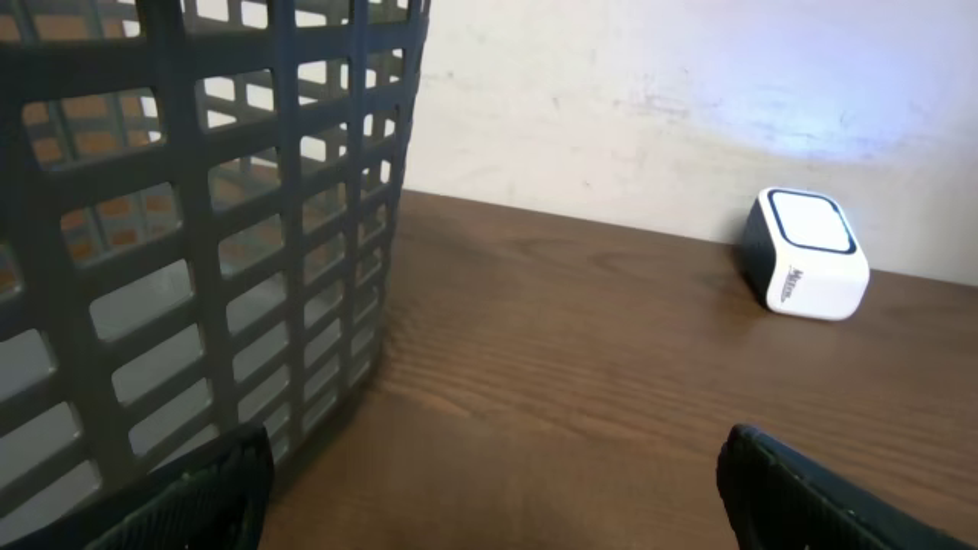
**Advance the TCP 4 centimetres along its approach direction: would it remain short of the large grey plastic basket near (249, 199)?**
Yes.

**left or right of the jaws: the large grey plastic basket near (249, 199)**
left

